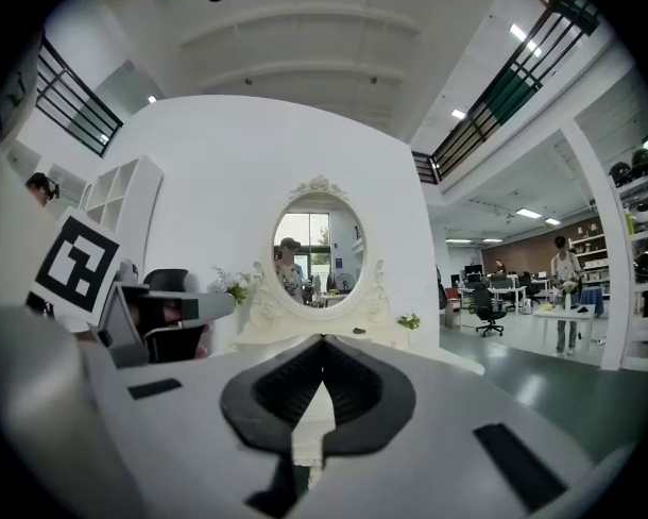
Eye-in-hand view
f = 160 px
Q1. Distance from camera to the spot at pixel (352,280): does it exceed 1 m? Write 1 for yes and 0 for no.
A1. 0

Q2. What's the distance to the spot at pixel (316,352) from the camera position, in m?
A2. Estimated at 0.096 m.

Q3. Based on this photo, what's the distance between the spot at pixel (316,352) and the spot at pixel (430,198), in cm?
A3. Roughly 342.2 cm in a straight line.

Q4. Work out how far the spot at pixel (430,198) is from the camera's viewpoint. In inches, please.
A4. Maybe 101.5 in.

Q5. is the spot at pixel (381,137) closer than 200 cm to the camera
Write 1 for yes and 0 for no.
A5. 1

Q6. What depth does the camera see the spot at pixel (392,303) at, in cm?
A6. Maybe 74.6 cm.

